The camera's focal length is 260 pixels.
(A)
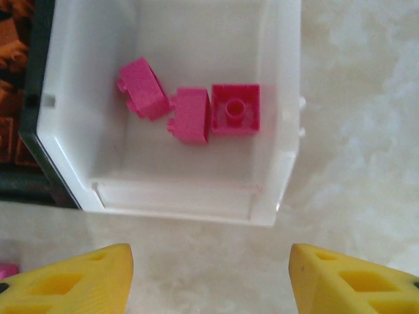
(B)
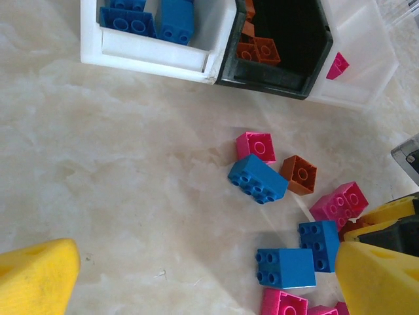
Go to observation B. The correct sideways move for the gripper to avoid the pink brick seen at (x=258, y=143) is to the left.
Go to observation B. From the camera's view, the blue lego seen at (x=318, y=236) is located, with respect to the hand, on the right.
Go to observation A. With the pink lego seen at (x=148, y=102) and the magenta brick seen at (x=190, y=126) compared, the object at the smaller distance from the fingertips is the magenta brick.
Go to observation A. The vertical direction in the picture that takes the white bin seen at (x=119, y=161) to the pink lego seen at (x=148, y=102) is up.
